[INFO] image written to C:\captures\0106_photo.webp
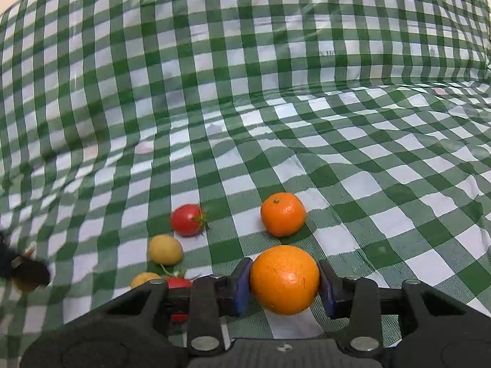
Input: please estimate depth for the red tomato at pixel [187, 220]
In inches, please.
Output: 9.3
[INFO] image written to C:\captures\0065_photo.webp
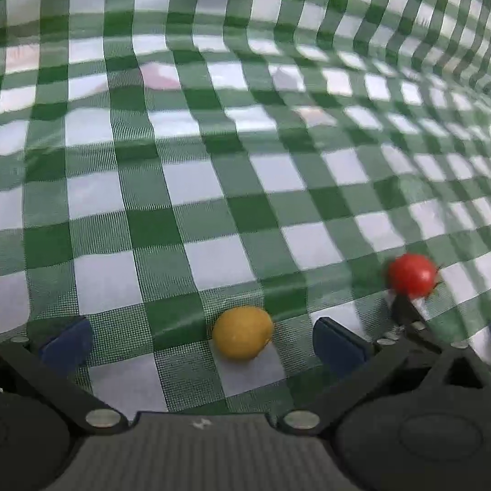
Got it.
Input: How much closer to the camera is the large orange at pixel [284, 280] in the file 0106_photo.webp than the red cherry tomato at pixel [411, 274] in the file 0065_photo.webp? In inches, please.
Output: 2.6
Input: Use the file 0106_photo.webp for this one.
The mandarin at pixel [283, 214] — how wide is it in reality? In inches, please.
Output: 1.5
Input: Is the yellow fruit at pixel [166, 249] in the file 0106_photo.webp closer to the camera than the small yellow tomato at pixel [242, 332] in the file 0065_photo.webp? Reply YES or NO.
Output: NO
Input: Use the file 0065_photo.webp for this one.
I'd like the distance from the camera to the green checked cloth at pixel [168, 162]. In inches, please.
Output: 8.5
